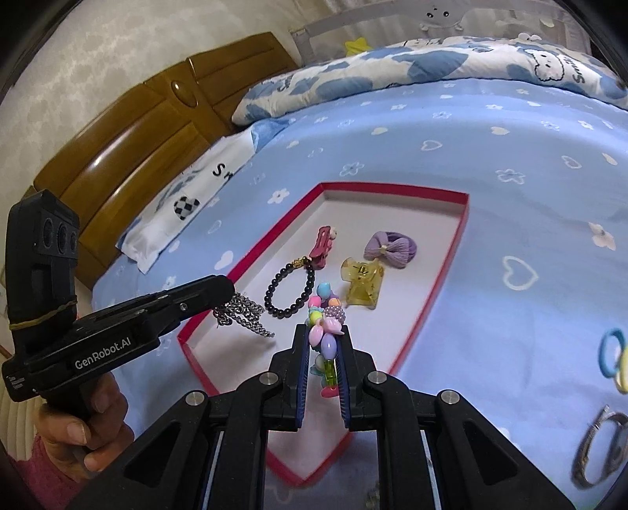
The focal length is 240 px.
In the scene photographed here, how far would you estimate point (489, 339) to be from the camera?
13.9cm

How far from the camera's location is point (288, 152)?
556 millimetres

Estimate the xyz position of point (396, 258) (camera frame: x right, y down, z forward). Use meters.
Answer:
(0.071, -0.010, 0.212)

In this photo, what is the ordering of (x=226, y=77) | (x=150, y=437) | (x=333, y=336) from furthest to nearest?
1. (x=226, y=77)
2. (x=333, y=336)
3. (x=150, y=437)

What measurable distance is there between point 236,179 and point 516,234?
0.639 meters

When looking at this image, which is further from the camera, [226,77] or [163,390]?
[226,77]

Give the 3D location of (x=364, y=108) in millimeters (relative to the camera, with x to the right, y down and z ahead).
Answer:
(131, -453, 565)

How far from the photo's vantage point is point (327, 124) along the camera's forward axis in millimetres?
584

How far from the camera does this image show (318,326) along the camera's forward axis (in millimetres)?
115

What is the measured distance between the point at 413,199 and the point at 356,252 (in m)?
0.094

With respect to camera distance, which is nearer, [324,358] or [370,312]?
[324,358]

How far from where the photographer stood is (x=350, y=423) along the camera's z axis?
67 millimetres

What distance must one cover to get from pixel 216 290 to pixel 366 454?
149 mm

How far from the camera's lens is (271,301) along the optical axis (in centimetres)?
25.4

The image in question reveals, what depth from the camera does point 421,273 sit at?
20.2 centimetres

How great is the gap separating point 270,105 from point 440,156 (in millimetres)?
921

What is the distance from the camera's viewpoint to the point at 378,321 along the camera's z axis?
190mm
